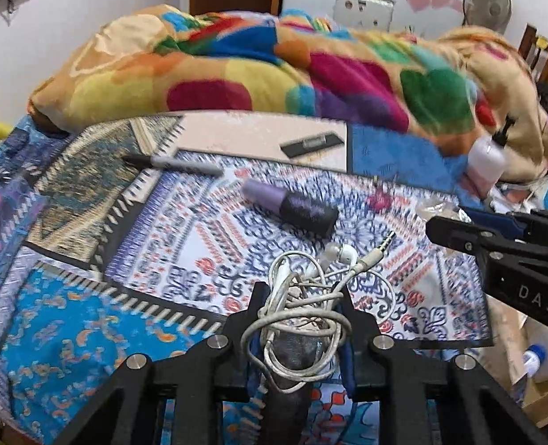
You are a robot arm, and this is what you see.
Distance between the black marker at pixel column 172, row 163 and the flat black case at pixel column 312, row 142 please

16.1 cm.

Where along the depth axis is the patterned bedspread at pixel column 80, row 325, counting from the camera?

16.6 cm.

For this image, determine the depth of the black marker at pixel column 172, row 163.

26.9 cm.

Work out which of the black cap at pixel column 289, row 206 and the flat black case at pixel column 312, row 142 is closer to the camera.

The black cap.

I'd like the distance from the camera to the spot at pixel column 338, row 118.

38.5 cm.

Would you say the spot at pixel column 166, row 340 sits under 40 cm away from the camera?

Yes.

